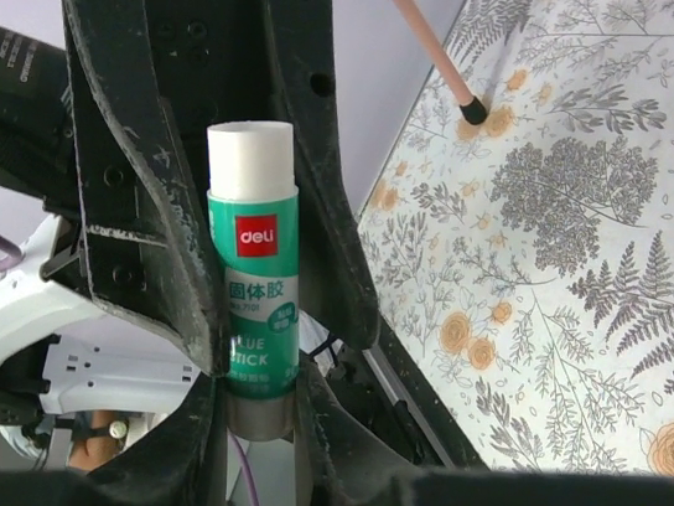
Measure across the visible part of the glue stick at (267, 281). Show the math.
Actual size ≈ 1.6 cm
Endpoints: (224, 281), (297, 281)
Size in the image = 297 − 224 = 73 px
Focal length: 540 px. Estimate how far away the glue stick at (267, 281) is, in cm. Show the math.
Depth = focal length × actual size / size in the image = 540 × 1.6 / 73 = 11.8 cm
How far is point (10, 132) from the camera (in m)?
0.223
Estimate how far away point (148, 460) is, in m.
0.079
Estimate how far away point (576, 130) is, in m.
0.418
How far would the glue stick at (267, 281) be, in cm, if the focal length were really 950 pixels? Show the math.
Depth = focal length × actual size / size in the image = 950 × 1.6 / 73 = 20.8 cm
